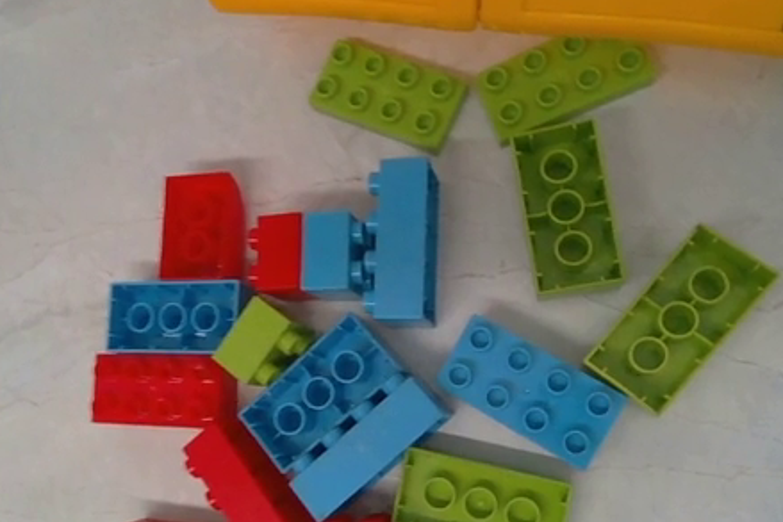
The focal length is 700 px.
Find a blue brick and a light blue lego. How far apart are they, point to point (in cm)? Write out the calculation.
Blue brick: pixel (518, 383), depth ≈ 26.2 cm
Light blue lego: pixel (355, 460), depth ≈ 26.4 cm
Offset in the image plane ≈ 6.7 cm
Depth offset = 26.4 - 26.2 = 0.2 cm
Straight-line distance = √(offset in the image plane² + depth offset²) = √(6.7² + 0.2²) = 6.7 cm
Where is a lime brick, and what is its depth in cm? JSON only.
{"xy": [482, 505], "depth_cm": 27.0}
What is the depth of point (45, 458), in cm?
34.3
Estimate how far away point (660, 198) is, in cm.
27.2
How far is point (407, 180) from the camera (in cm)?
27.2
